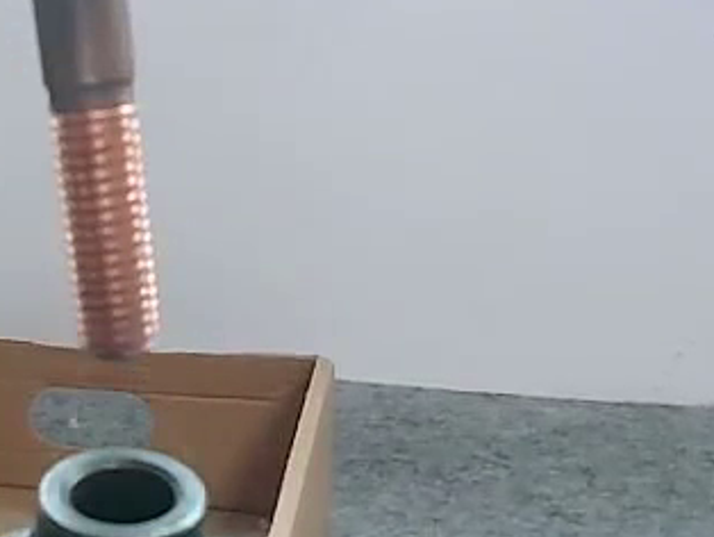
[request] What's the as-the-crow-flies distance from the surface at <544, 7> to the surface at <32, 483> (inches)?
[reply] 10.6 inches
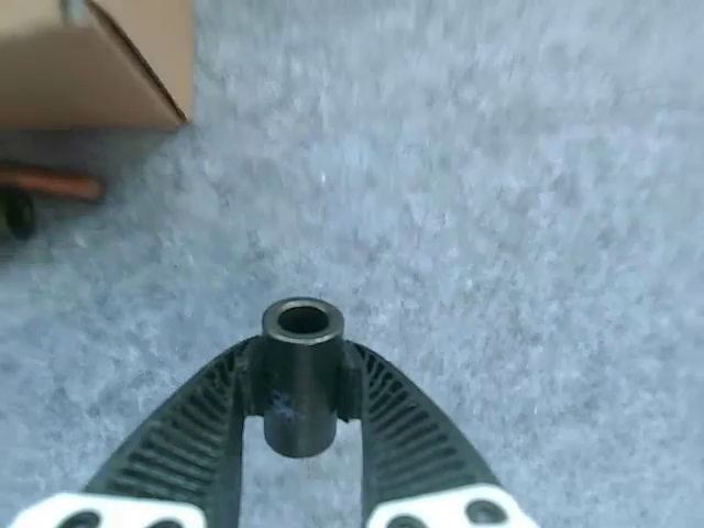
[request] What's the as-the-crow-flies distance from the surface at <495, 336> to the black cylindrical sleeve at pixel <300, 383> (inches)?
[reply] 3.3 inches
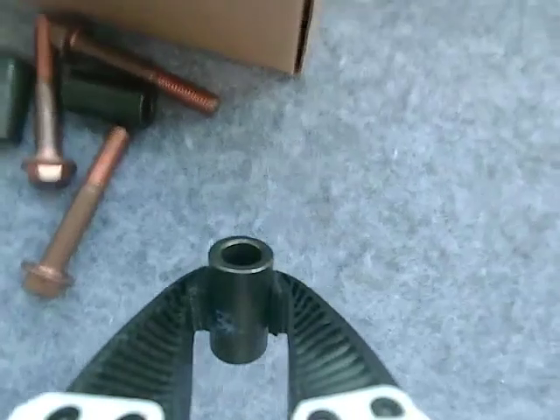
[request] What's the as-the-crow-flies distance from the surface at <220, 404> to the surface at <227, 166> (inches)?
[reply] 3.9 inches
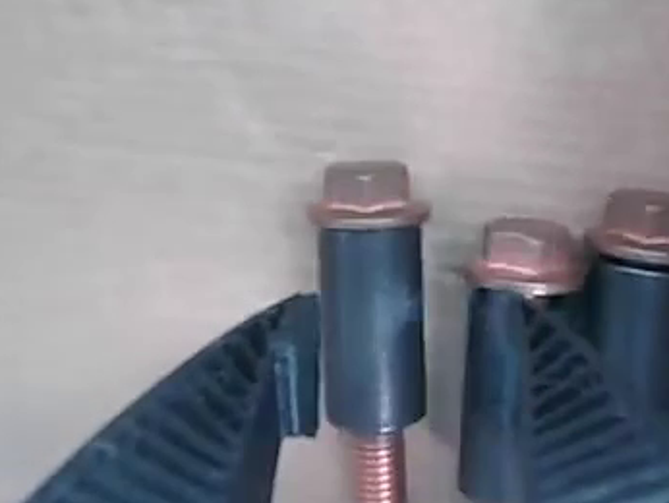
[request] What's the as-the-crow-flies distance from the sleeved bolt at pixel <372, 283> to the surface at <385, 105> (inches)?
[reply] 1.5 inches
